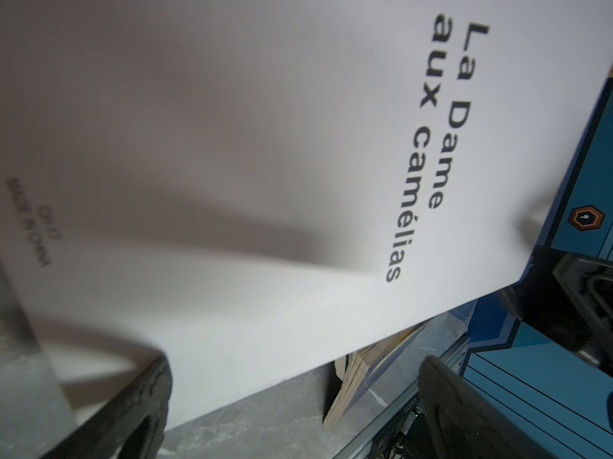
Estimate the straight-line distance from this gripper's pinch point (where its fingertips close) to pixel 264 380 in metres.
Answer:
0.033

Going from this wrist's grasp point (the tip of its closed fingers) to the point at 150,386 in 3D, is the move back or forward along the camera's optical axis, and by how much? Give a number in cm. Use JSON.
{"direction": "back", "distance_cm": 1.8}

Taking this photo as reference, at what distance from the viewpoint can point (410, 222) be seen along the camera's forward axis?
0.406 feet

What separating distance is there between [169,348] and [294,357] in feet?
0.184

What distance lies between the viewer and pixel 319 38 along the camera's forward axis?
7.3 cm

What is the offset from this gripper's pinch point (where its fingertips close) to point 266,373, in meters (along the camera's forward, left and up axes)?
(0.024, 0.014, -0.013)

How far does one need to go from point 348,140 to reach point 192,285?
7.2 cm

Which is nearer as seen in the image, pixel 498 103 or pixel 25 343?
pixel 25 343

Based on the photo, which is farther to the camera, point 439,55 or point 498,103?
point 498,103

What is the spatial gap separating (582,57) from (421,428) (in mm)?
471

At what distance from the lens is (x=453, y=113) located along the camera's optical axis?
108mm

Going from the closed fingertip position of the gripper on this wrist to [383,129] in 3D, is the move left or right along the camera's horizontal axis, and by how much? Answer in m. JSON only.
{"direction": "right", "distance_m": 0.033}

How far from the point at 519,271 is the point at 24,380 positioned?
11.26 inches

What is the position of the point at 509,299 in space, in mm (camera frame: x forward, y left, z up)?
(233, -176, -57)

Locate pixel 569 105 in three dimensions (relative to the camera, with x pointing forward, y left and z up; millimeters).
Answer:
(144, -141, 63)

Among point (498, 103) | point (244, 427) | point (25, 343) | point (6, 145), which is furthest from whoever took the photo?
point (244, 427)

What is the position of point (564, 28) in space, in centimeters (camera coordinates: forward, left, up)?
(11.8, -11.4, 8.3)

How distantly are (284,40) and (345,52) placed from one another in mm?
19

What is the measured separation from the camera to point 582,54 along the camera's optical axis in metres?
0.131

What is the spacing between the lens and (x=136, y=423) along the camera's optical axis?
71 millimetres

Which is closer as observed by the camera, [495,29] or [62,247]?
[62,247]

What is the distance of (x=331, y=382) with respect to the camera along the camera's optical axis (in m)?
0.246

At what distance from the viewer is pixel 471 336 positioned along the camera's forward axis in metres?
0.662

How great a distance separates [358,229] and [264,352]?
0.213 feet

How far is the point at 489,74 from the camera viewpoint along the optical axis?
10.8cm

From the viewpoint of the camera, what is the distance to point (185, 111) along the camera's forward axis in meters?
0.069

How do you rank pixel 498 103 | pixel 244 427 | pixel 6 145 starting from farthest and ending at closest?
pixel 244 427
pixel 498 103
pixel 6 145
